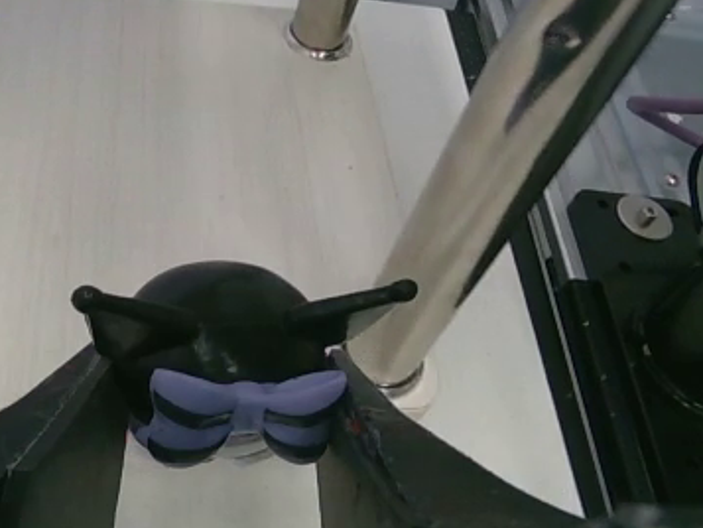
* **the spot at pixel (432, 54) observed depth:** 0.471 metres.
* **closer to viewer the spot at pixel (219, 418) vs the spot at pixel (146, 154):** The spot at pixel (219, 418).
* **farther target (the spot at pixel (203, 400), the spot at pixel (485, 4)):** The spot at pixel (485, 4).
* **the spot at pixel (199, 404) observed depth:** 0.112 metres.
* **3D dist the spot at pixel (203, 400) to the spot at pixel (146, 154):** 0.188 metres.
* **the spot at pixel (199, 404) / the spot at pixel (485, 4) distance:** 0.468 metres.
